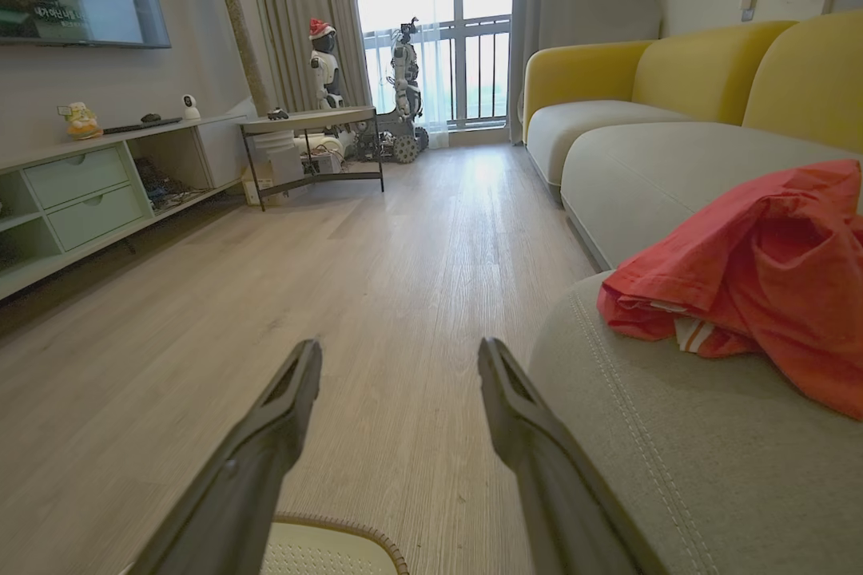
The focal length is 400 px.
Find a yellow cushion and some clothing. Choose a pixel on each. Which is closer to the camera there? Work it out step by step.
Yellow cushion: at (697, 66), depth ≈ 164.3 cm
Clothing: at (782, 268), depth ≈ 23.0 cm
Depths: 23.0 < 164.3
Closer: clothing
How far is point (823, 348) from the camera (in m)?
0.228
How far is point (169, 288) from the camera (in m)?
1.501
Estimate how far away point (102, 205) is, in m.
1.536
